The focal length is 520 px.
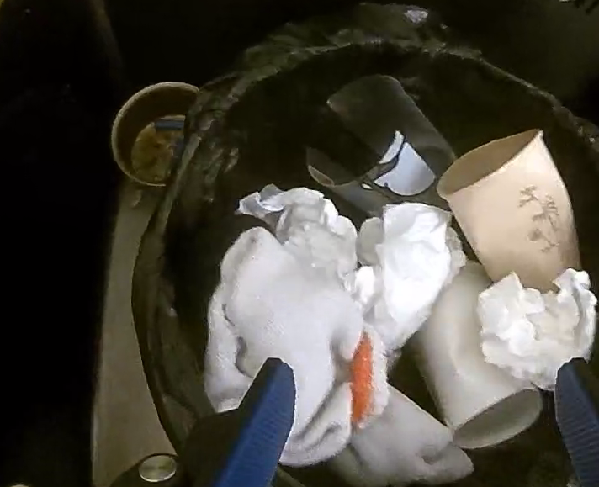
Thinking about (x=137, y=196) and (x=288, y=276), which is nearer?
(x=288, y=276)

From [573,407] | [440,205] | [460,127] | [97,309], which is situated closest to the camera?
[573,407]

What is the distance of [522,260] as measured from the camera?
0.828 feet

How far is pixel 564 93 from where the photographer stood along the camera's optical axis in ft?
1.004

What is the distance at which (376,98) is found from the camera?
272 mm

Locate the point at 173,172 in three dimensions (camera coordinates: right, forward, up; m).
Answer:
(-0.055, 0.220, 0.030)

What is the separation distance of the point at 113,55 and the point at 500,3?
240 mm

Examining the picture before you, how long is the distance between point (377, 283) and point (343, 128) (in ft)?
0.324

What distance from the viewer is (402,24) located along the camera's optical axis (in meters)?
0.255

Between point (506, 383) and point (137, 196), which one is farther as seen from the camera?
point (137, 196)

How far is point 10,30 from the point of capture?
191 millimetres

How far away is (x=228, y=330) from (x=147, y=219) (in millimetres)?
179

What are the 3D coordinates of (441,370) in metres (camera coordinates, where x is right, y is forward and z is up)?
(0.071, 0.252, -0.065)

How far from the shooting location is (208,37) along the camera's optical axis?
0.298m

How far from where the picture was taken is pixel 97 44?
0.285 metres

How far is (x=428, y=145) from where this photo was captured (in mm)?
263

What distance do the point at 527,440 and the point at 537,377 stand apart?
0.033 m

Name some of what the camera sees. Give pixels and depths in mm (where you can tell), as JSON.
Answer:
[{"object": "white cup", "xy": [469, 384], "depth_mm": 241}, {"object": "dark shiny wrapper", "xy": [377, 132]}]
